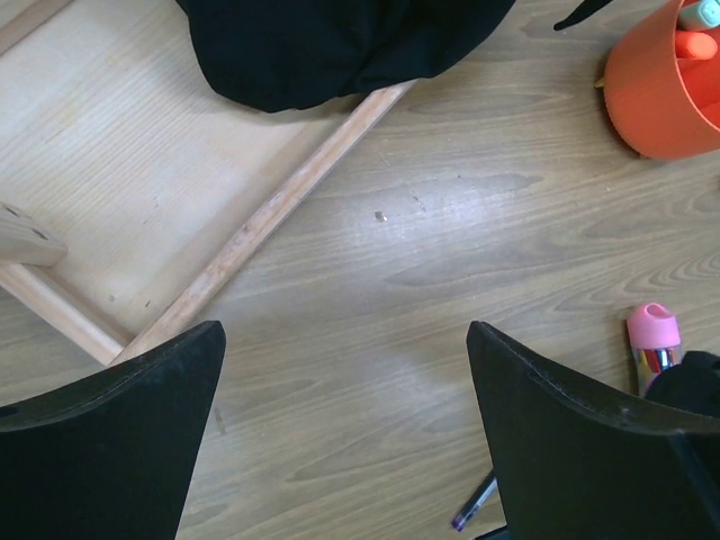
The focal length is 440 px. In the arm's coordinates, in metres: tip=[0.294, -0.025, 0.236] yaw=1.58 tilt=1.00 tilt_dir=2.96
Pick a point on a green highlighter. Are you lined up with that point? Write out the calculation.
Green highlighter: pixel (693, 21)
Where the gripper would land if lowered vertically: (280, 323)
Gap right in the image: about 0.318 m
Gap up in the image: about 0.245 m
Image right, in the arm's axes = (cos(yaw), sin(yaw)) = (cos(1.58), sin(1.58)) = (-0.009, 1.000)
Image up, in the arm's axes = (-sin(yaw), cos(yaw)) = (-1.000, -0.009)
Move = gap right * image right + gap up * image up = 0.318 * (-0.009, 1.000) + 0.245 * (-1.000, -0.009) = (-0.248, 0.316) m
Goal = tip + move = (0.294, -0.025) + (-0.248, 0.316) = (0.046, 0.291) m
Distance to move = sqrt((-0.248)^2 + 0.316^2) = 0.402 m
Lined up (within 0.02 m)? 0.402 >= 0.02, so no
